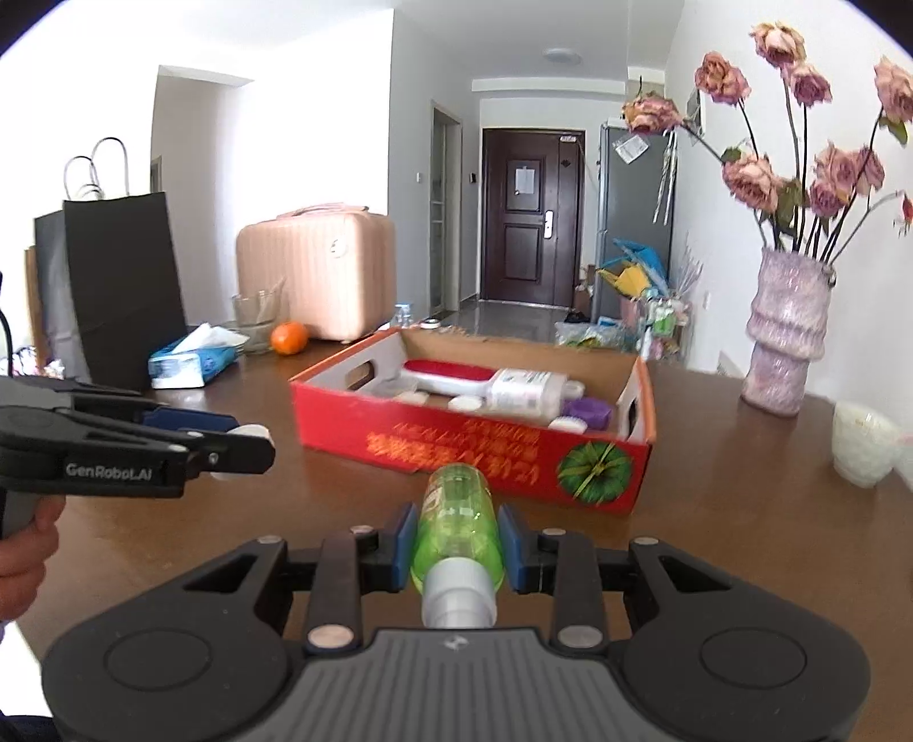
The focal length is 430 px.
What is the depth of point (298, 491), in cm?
34.4
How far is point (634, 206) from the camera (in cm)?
258.3
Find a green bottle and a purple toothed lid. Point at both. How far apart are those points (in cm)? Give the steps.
Green bottle: at (457, 565), depth ≈ 10.7 cm
Purple toothed lid: at (591, 410), depth ≈ 44.4 cm
Gap across the image ≈ 14.9 cm
Depth gap = 44.4 − 10.7 = 33.7 cm
Distance = √(gap across the image² + depth gap²) = √(14.9² + 33.7²) = 36.8 cm
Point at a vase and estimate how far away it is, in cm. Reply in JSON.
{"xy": [787, 326], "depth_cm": 45.3}
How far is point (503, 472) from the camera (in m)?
0.339
